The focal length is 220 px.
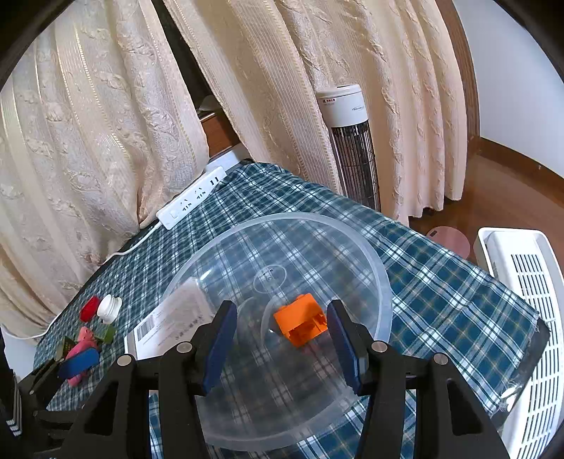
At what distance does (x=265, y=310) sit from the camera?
0.198 m

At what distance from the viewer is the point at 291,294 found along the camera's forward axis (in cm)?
20.1

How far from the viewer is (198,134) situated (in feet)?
1.252

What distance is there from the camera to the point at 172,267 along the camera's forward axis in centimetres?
31.1

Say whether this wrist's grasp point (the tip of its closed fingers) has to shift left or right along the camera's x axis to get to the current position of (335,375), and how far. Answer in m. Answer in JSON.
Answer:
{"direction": "right", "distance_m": 0.036}

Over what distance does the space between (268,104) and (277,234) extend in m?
0.363

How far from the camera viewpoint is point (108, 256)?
48.1 centimetres

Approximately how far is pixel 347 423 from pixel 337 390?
27mm

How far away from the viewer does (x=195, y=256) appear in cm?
24.6

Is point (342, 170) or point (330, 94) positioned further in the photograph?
point (342, 170)

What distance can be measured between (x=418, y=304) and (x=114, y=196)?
1.850 feet

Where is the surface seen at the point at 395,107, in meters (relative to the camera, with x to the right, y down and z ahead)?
(0.364, -0.460, 0.527)

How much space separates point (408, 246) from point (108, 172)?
1.848 ft

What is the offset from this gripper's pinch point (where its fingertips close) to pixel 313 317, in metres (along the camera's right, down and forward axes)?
(0.020, 0.011, 0.014)

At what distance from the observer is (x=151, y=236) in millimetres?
449

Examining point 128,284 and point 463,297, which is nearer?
point 463,297

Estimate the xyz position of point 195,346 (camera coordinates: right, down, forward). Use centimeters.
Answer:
(-3.7, 4.1, 7.9)

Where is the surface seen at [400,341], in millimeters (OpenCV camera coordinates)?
(85, 67, 131)

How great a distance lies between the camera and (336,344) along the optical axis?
0.095 meters

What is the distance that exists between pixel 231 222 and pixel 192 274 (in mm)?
124

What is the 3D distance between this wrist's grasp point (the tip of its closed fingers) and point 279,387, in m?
0.070

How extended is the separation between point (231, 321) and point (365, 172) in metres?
0.602

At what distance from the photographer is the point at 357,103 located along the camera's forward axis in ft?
1.363

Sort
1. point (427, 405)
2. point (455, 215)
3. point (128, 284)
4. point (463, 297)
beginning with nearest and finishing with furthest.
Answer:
1. point (427, 405)
2. point (463, 297)
3. point (128, 284)
4. point (455, 215)

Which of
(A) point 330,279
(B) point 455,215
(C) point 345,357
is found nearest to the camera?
(C) point 345,357

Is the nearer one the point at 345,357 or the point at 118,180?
the point at 345,357

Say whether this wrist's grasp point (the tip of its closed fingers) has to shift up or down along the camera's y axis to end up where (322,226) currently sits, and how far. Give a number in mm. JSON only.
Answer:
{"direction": "up", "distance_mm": 58}
